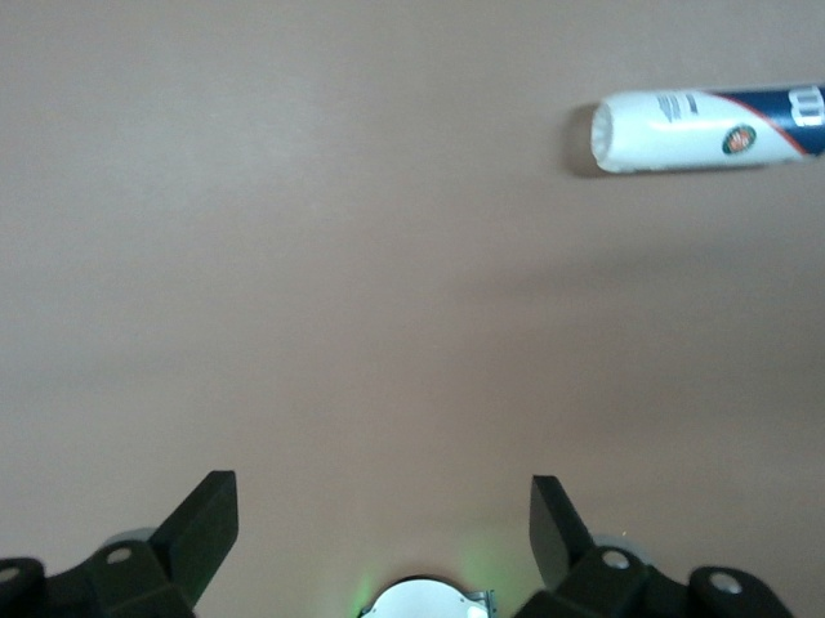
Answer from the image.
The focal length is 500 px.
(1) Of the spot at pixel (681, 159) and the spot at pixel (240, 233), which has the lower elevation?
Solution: The spot at pixel (240, 233)
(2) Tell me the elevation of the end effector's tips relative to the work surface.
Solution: Approx. 16.8 inches
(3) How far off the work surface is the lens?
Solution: Approx. 22.2 inches
